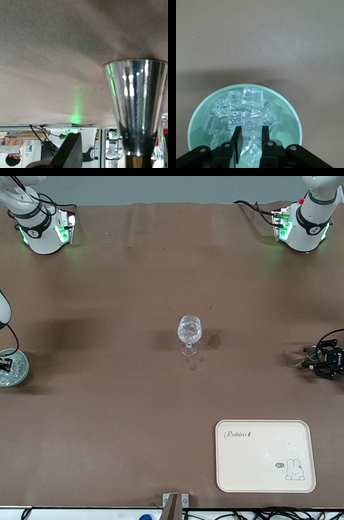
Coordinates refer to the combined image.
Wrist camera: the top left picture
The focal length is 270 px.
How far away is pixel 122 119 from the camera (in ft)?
0.49

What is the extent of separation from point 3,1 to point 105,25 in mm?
34

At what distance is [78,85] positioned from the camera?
0.22 meters

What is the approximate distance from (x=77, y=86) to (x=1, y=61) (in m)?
0.08

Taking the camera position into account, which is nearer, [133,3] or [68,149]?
[133,3]

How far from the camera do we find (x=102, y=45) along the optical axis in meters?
0.12

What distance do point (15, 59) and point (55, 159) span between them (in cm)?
5.3

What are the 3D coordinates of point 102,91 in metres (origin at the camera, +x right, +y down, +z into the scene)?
(0.017, 0.007, 0.247)

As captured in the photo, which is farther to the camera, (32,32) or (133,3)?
(32,32)

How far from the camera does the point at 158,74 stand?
142 mm

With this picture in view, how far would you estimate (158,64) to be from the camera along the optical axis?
140 mm

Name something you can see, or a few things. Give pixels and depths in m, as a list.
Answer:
- shiny metal cone-shaped cup (136,95): 0.143 m

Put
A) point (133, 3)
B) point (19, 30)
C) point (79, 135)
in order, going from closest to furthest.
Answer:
point (133, 3) < point (19, 30) < point (79, 135)

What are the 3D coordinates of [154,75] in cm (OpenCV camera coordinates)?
(3.7, -0.4, 14.1)

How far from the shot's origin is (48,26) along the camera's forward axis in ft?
0.33

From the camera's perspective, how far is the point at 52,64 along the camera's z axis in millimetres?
154

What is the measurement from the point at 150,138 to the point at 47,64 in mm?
69

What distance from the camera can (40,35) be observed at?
109 millimetres
